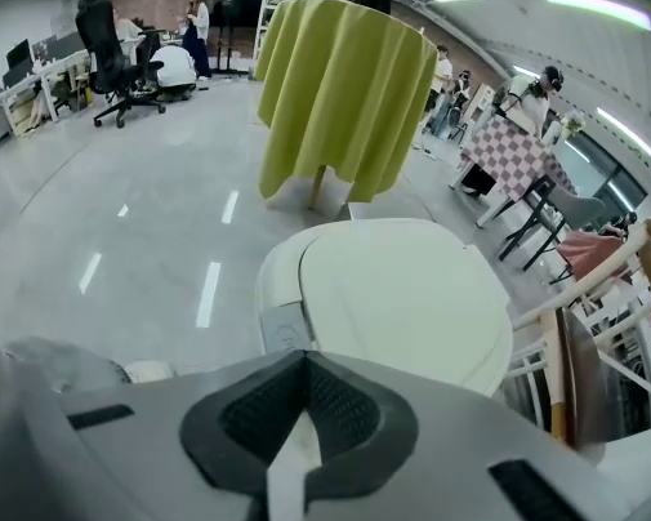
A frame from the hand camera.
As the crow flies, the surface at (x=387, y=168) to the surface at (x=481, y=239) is 41.3 inches.
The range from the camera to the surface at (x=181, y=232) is 23.0 inches.
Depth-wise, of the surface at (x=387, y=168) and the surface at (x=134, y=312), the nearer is the surface at (x=134, y=312).
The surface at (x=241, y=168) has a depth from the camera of 34.7 inches.
